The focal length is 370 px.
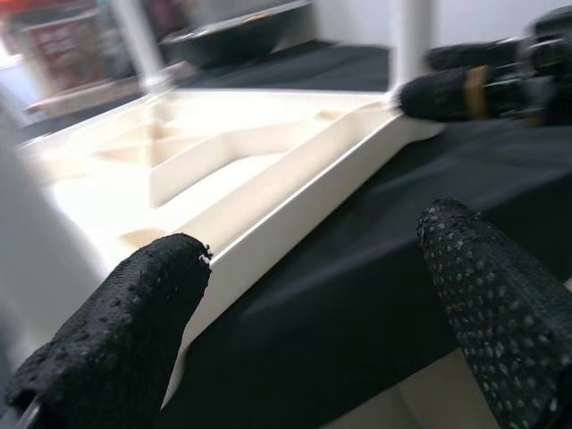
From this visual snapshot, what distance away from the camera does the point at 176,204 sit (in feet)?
1.020

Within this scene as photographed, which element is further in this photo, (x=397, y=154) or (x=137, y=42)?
(x=137, y=42)

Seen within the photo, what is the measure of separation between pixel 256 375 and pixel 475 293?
15.9cm

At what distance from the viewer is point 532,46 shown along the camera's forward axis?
19.7 cm

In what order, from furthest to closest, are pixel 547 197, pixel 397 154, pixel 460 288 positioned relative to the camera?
pixel 397 154, pixel 547 197, pixel 460 288

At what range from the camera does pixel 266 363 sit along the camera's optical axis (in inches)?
7.89

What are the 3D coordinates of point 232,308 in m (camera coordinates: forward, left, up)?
(0.203, 0.032, -0.055)

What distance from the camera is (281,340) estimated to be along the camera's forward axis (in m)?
0.200

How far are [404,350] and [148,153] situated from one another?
0.310m

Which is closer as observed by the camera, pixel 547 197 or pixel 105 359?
pixel 105 359

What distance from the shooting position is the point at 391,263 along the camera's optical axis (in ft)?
0.702

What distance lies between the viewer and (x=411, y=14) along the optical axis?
0.274 metres

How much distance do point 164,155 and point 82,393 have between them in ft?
1.177

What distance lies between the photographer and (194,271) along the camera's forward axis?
9.1 centimetres

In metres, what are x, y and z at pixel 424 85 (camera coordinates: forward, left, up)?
(0.220, -0.082, 0.075)

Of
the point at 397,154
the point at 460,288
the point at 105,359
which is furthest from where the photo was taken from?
the point at 397,154

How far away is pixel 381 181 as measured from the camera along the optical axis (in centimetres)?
27.5

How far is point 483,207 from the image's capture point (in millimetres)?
226

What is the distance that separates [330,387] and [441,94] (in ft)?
0.616

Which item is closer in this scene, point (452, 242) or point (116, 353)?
point (116, 353)

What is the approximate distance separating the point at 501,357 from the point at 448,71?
0.194 meters

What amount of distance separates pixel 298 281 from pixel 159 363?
0.144 m

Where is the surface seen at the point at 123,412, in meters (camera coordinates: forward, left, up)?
(0.060, 0.028, -0.034)
